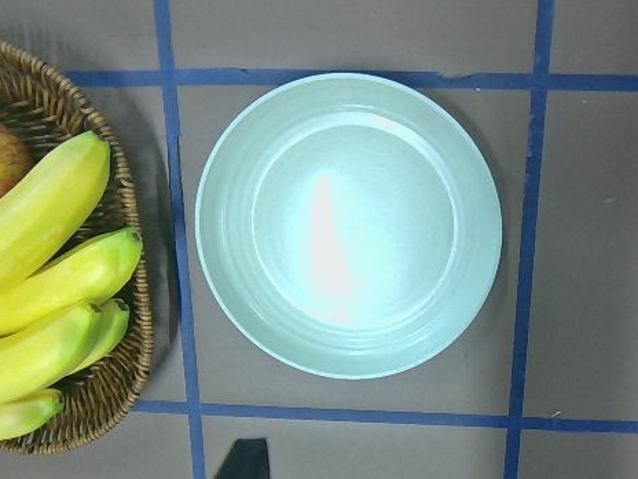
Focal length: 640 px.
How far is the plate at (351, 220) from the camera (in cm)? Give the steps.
Real span ≈ 19.7 cm
Edges: (195, 225), (501, 225)
Apparent span = 501 - 195 = 306 px
Depth = focal length · real span / apparent span = 640 · 19.7 / 306 = 41.2 cm
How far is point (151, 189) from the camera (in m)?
0.44
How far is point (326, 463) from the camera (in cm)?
48.6
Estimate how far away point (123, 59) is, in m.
0.41
